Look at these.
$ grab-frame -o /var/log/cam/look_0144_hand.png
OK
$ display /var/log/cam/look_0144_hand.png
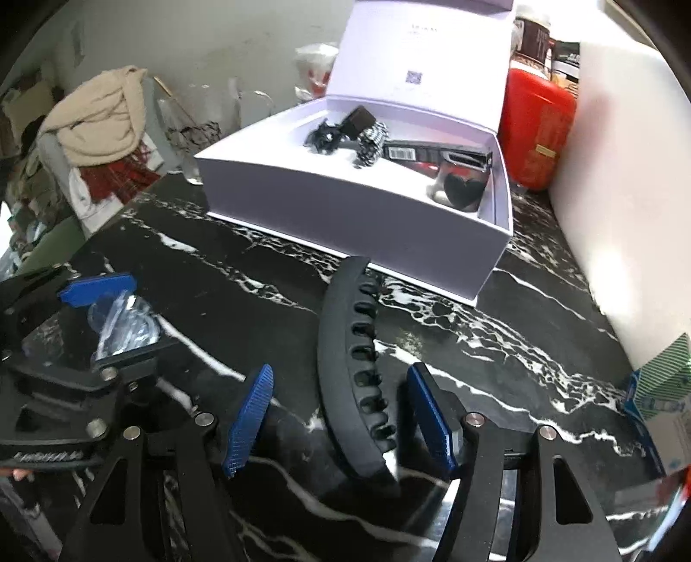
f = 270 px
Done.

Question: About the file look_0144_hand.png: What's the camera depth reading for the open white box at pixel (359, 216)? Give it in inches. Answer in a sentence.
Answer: From the lens, the open white box at pixel (359, 216) is about 5.8 inches away.

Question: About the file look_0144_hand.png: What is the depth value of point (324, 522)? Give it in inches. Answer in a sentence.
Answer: From the lens, point (324, 522) is about 3.3 inches away.

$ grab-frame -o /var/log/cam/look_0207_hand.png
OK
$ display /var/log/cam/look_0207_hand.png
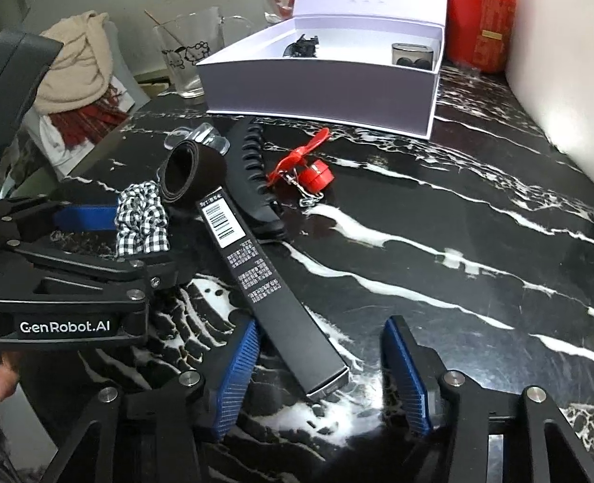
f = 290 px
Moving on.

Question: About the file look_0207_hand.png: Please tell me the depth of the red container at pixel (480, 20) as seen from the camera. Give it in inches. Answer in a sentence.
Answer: The depth of the red container at pixel (480, 20) is 9.4 inches.

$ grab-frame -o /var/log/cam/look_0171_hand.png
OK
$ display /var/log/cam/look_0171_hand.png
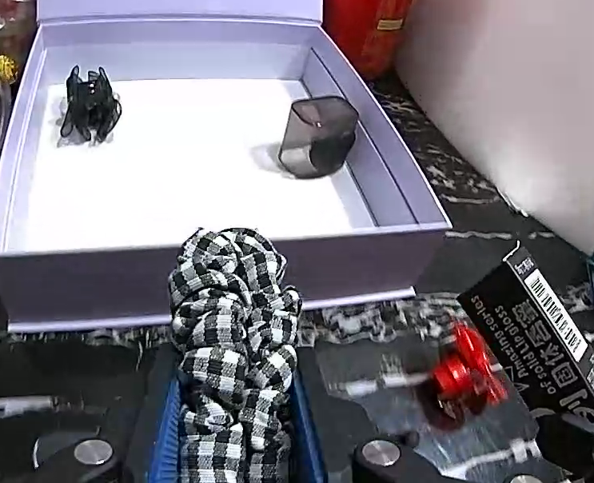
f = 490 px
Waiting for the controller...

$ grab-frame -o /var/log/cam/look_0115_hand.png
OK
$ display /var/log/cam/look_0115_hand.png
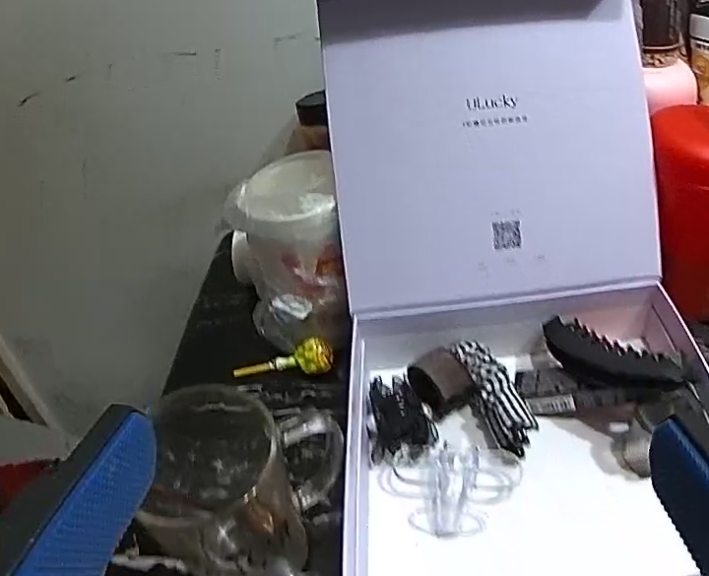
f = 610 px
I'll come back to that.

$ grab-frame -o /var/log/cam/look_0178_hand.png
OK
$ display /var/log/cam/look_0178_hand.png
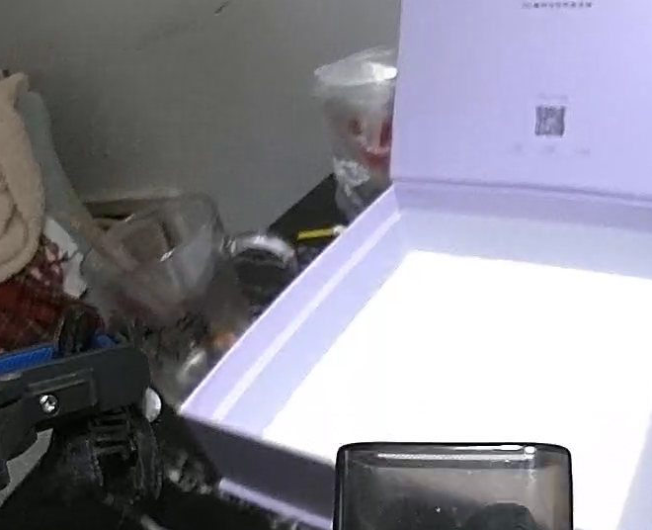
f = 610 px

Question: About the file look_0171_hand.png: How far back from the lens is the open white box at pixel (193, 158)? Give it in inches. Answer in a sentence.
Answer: The image puts the open white box at pixel (193, 158) at a depth of 12.5 inches.

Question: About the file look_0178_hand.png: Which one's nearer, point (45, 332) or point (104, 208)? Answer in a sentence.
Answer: Comparing point (45, 332) with point (104, 208), the nearer to the camera is point (45, 332).

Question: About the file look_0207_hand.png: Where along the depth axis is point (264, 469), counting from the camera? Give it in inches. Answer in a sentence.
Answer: The z-distance from the camera to point (264, 469) is 3.7 inches.

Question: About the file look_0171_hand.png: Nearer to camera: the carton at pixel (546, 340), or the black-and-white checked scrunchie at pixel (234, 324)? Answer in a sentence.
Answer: Looking at the carton at pixel (546, 340) and the black-and-white checked scrunchie at pixel (234, 324), the camera sits closer to the black-and-white checked scrunchie.

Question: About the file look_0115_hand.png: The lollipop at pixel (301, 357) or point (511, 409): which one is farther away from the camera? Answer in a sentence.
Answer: Between the lollipop at pixel (301, 357) and point (511, 409), the more distant from the lens is the lollipop at pixel (301, 357).

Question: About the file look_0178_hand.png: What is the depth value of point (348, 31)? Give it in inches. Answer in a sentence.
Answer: The z-distance from the camera to point (348, 31) is 26.0 inches.

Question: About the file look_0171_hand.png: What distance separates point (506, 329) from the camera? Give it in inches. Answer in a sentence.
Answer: The distance between the camera and point (506, 329) comes out to 5.9 inches.

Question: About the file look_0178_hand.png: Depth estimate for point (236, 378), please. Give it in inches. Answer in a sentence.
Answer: The depth at point (236, 378) is 12.3 inches.

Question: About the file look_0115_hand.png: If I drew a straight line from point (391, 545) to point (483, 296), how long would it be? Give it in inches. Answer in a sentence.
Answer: Going straight from point (391, 545) to point (483, 296) covers 7.0 inches.

